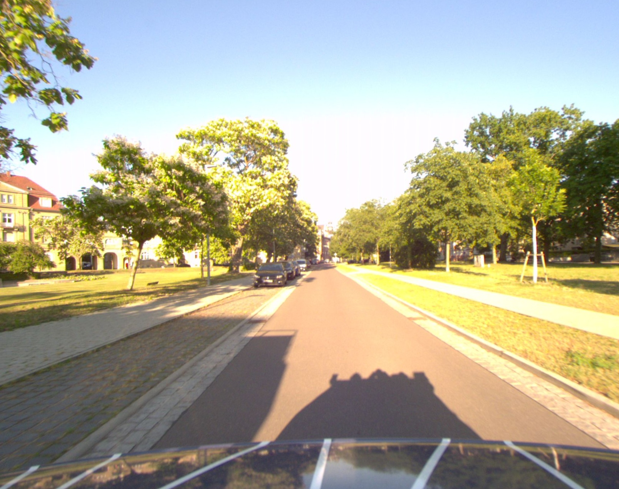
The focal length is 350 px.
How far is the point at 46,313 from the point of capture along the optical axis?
33.4 ft

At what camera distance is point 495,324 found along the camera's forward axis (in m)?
7.79

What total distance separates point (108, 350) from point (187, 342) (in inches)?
56.5

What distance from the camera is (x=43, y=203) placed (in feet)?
276

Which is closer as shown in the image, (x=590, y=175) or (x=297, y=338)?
(x=297, y=338)

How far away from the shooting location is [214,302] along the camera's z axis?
1395 cm

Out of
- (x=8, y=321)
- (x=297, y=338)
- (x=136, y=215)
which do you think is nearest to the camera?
(x=297, y=338)

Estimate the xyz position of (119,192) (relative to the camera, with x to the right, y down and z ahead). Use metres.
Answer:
(-7.70, -2.08, 14.95)

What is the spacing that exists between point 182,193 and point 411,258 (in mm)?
26317

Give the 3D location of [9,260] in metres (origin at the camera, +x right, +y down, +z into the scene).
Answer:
(-43.81, 2.59, 54.11)

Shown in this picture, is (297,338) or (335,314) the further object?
(335,314)

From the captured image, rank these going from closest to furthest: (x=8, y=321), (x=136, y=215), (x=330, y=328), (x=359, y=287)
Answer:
(x=330, y=328) < (x=8, y=321) < (x=136, y=215) < (x=359, y=287)

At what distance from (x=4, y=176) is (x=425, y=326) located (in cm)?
1051

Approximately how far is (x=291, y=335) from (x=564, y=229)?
1679 inches

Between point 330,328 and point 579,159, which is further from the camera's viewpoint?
point 579,159

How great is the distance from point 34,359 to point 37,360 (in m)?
0.17

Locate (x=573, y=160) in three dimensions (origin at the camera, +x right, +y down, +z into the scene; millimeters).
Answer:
(29317, -9261, 37737)

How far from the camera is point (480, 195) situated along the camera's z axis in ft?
69.6

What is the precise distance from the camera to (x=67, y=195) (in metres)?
13.7

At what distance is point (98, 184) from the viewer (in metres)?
15.3

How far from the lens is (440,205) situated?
85.1 feet

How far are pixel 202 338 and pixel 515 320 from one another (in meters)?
7.29

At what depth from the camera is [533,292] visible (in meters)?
12.1
